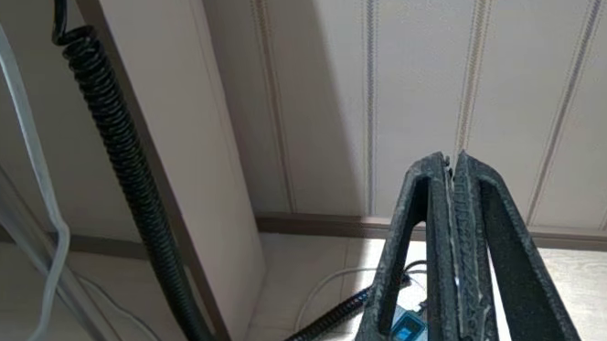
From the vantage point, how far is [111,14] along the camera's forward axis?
430 millimetres

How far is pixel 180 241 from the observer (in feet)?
1.983

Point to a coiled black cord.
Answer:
(111, 138)

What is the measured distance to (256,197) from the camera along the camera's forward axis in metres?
0.939

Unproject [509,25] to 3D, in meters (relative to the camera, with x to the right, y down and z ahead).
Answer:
(0.221, -0.157, 0.617)

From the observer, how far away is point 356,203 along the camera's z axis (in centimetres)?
90.2

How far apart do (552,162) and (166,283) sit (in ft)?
1.640

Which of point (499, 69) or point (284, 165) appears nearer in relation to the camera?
point (499, 69)

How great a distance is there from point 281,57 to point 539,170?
0.370 metres

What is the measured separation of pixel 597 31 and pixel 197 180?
0.445 m

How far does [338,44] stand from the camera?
0.691 metres

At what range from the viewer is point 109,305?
90.4cm

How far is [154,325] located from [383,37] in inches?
20.11

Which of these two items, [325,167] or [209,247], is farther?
[325,167]

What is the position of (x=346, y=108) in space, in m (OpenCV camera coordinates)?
(0.056, -0.080, 0.762)

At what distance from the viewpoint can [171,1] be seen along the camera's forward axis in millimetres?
540

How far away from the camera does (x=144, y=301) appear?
0.896 meters

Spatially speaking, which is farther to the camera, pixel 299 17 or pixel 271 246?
pixel 271 246
